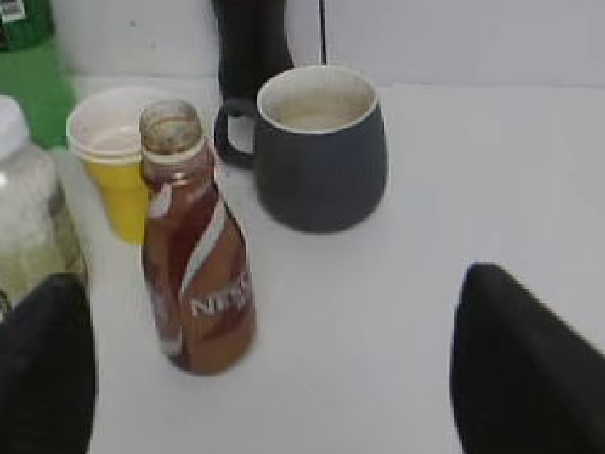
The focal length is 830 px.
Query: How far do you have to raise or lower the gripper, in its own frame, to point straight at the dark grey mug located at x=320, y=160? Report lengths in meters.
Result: The up/down offset of the dark grey mug located at x=320, y=160 from the tool axis, in the gripper frame, is 0.137 m down.
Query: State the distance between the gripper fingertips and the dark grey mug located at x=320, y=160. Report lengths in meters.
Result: approx 0.386 m
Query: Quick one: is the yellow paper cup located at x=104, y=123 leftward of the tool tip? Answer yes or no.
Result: yes
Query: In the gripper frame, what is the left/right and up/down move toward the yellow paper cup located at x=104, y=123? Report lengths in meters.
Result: Move the gripper 0.106 m left and 0.128 m down.
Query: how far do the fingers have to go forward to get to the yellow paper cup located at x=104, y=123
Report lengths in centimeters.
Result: I'd say 40.2 cm.
